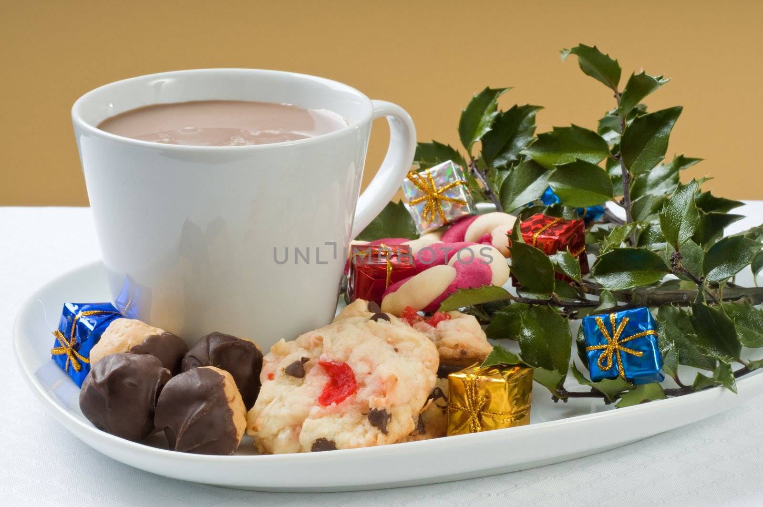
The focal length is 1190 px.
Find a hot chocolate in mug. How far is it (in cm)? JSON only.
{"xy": [233, 206], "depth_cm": 40.4}
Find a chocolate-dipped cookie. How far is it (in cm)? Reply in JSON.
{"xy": [140, 343], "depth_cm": 41.1}
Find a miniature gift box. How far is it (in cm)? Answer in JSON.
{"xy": [489, 398], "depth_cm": 39.3}
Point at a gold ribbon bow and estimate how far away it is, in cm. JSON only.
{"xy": [616, 344], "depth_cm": 41.5}
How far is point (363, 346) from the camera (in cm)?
40.5
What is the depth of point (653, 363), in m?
0.411
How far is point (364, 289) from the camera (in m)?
0.477
